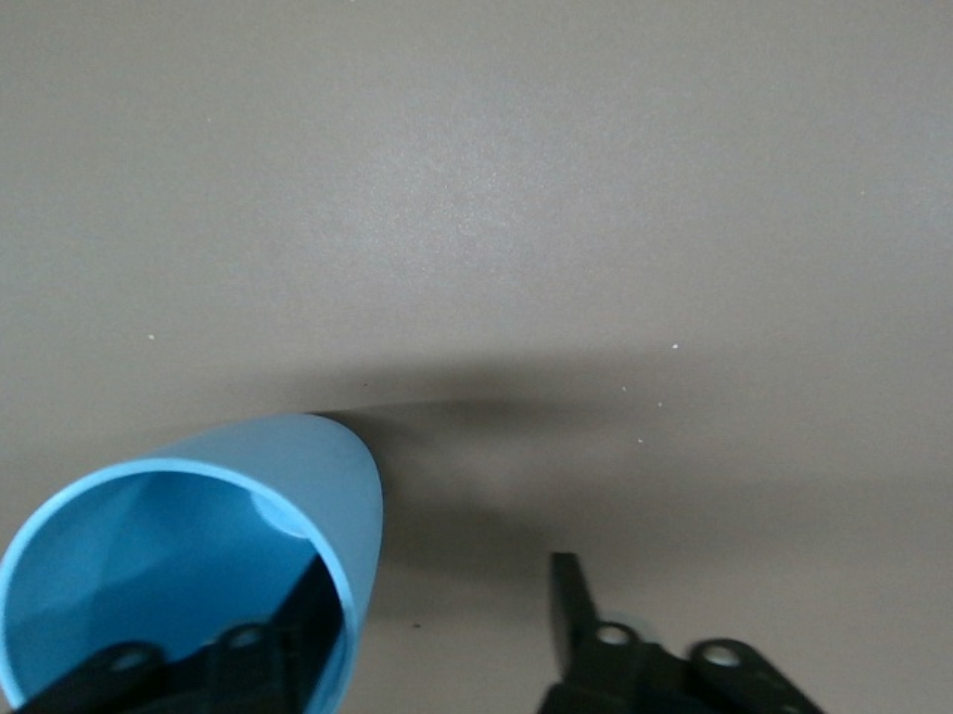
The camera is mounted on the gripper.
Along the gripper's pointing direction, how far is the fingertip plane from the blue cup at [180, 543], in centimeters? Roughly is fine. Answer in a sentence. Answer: In the pointing direction, the distance still to close between the jaws and the blue cup at [180, 543] is 2 cm.
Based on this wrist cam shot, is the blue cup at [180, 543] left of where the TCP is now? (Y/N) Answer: Y
